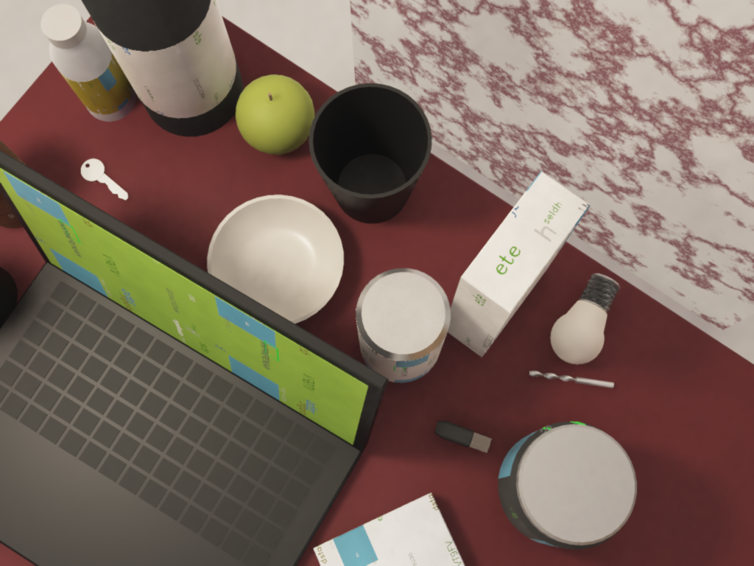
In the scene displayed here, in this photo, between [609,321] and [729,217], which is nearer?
[609,321]

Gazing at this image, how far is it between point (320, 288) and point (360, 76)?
956 millimetres

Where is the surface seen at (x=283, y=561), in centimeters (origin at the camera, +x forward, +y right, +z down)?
(71.3, -7.1, 21.3)

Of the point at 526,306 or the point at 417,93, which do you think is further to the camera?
the point at 417,93

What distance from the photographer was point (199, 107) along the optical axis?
2.483 feet

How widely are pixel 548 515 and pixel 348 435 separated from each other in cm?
16.1

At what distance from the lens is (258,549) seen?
71.4 cm

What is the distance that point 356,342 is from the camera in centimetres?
76.5

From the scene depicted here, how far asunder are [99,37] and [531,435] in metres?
0.445

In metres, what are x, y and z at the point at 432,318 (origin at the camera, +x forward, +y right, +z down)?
(0.645, 0.038, 0.024)

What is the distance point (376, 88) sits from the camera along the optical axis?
704 millimetres

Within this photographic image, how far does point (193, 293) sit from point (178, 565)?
9.33 inches

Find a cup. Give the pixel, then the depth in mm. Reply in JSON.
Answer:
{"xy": [370, 149], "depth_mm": 791}

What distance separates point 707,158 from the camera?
1.169 m

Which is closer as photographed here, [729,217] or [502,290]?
[502,290]

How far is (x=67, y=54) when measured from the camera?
2.320 ft

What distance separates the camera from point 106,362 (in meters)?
0.750

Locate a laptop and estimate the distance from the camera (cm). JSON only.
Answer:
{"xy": [161, 404], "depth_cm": 74.1}

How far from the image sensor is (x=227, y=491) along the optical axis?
2.377 feet
